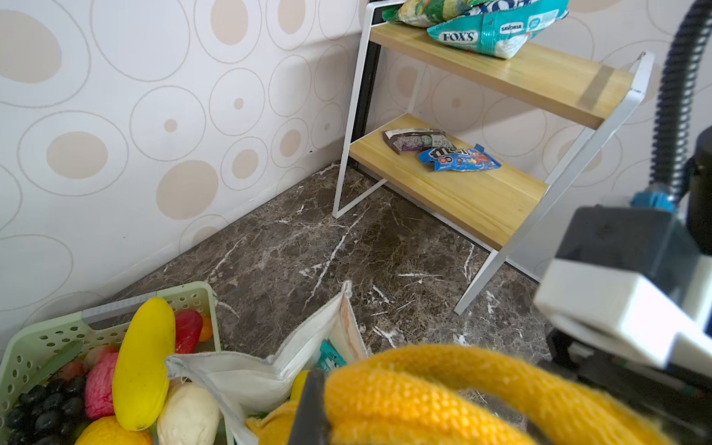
* **the handles at (x=442, y=401) camera distance:** 6.2 cm
* **the handles at (x=442, y=401) → the point at (x=225, y=118) length:** 49.7 cm
* **the point at (x=580, y=1) range from camera:** 42.7 cm
* **depth reading for the point at (x=604, y=0):** 41.3 cm
* **measured distance the point at (x=598, y=359) to the point at (x=99, y=68):** 48.5 cm
